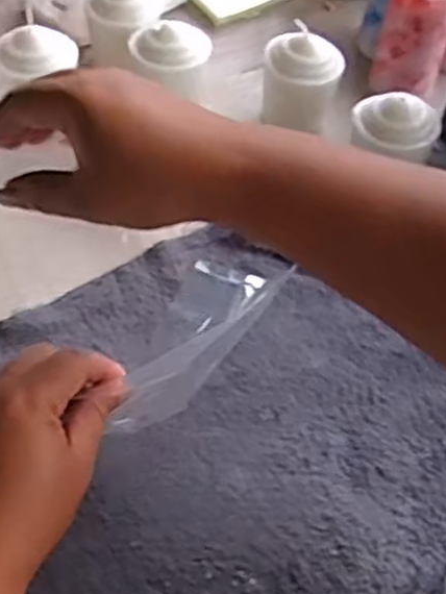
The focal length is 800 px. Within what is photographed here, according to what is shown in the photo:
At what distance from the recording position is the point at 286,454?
438 millimetres

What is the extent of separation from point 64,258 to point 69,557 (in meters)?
0.196

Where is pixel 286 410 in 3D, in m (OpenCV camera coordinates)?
(0.035, 0.063, 0.455)

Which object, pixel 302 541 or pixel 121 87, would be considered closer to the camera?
pixel 121 87

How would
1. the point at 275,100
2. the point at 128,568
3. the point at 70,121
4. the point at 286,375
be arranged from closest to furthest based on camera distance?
the point at 70,121, the point at 128,568, the point at 286,375, the point at 275,100

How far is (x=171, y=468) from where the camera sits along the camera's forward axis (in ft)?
1.403

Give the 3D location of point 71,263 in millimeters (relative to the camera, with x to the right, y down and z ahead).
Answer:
(-98, -22, 513)

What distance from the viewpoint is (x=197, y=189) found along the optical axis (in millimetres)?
340

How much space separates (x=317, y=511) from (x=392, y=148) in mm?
242

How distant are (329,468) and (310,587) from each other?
64mm

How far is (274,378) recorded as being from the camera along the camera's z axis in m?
0.468

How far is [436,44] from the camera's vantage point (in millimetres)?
611

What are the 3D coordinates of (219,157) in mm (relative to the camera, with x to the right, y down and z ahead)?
(-2, -58, 332)

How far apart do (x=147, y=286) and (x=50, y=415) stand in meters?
0.153

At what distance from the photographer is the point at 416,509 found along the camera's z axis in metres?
0.425

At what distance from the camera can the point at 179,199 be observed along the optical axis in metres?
0.345

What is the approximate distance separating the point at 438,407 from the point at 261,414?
0.102m

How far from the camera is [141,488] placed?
16.48 inches

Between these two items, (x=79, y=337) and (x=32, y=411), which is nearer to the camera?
(x=32, y=411)

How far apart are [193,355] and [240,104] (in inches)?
10.72

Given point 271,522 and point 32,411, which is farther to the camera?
point 271,522

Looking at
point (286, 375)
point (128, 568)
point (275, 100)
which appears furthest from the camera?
point (275, 100)

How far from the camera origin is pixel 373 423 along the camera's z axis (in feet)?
1.492
